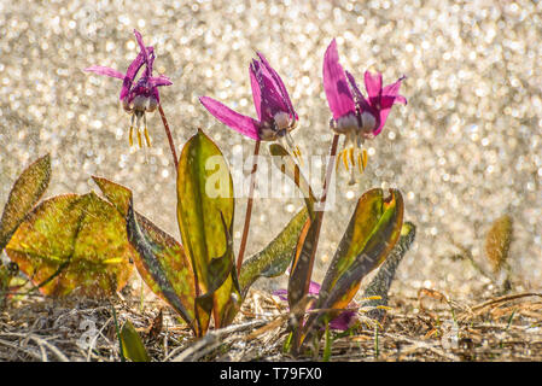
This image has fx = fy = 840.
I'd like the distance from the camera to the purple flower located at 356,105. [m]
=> Maybe 0.365m.
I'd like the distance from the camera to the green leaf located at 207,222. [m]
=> Maybe 0.396m.
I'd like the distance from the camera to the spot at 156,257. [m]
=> Maybe 0.406m.
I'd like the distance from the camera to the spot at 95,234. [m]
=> Maybe 0.447m.
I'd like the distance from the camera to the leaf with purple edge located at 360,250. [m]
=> Maybe 0.395m.
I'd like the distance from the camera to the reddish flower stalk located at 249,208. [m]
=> Maybe 0.396m.
